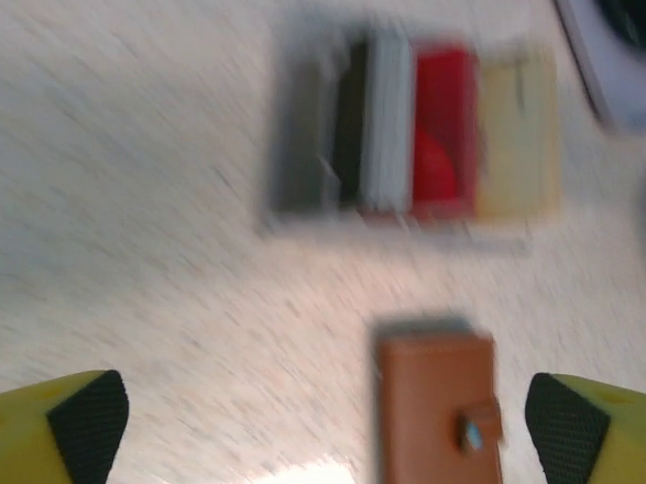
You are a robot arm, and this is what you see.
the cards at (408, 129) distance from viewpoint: 19.1 centimeters
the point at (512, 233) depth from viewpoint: 29.2 centimeters
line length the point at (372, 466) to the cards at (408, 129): 17.1 centimeters
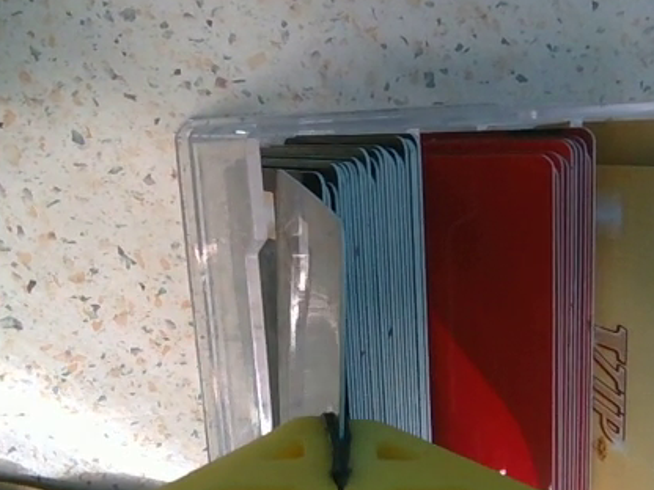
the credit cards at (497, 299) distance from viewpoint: 13.3 centimeters
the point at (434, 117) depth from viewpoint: 17.7 centimeters
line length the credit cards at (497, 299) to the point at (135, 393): 10.7 centimeters
